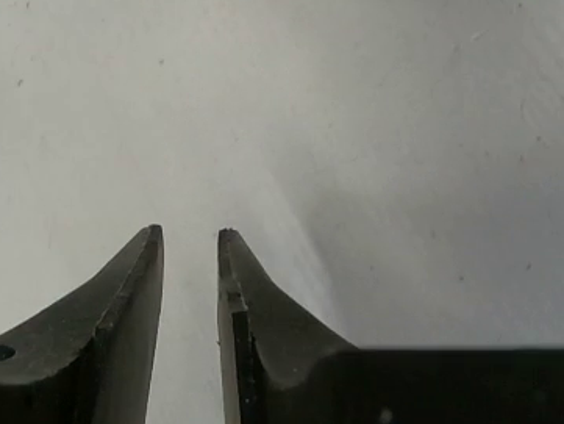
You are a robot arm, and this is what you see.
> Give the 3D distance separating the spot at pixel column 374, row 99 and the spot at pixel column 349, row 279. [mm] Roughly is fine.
~56 mm
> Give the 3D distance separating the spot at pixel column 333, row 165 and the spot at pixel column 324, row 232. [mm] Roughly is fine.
~21 mm
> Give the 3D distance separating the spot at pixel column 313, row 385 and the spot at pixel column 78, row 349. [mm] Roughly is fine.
~42 mm
